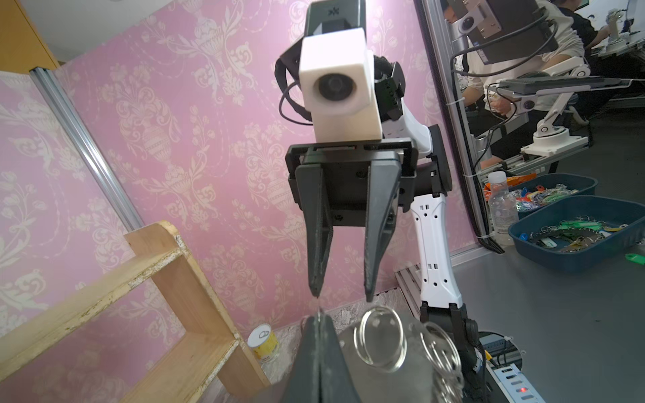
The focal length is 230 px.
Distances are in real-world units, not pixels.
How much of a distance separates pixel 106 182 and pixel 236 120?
43.4 centimetres

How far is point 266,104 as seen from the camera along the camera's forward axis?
2.094 feet

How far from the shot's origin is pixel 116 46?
0.610 meters

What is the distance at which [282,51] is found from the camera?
0.601 m

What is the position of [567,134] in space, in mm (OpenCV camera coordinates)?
(1037, -247, 945)

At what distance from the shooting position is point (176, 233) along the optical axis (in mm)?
410

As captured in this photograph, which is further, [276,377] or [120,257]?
[120,257]

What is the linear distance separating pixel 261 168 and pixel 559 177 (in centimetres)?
96.5

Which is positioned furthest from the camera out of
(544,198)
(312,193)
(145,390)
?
(544,198)

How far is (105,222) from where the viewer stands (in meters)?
0.662

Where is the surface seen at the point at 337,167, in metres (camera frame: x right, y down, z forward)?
(0.013, -0.020, 0.163)

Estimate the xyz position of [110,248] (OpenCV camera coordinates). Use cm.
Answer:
(-60.3, 13.6, 64.9)

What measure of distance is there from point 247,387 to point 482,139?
0.849 metres

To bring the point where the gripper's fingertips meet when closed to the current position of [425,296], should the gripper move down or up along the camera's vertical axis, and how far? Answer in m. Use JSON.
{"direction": "down", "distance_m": 0.122}

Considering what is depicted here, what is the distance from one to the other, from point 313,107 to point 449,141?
0.645 metres

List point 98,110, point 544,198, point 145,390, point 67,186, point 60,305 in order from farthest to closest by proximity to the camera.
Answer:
point 544,198
point 98,110
point 67,186
point 145,390
point 60,305

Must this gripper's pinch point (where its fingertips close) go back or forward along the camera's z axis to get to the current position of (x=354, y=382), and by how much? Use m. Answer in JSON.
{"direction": "back", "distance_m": 0.020}

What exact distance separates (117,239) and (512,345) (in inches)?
40.27

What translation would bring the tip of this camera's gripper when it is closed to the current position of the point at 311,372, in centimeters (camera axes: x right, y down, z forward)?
(-0.1, -0.4, -2.9)

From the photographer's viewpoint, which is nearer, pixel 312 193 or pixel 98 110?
pixel 312 193

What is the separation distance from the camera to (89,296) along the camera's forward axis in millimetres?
352

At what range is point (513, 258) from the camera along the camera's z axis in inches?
24.33

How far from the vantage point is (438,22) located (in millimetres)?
546

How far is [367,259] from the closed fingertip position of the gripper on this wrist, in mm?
48

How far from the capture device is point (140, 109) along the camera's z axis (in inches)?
25.64

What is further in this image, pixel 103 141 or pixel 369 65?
pixel 103 141

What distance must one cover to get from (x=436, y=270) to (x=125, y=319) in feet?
2.645
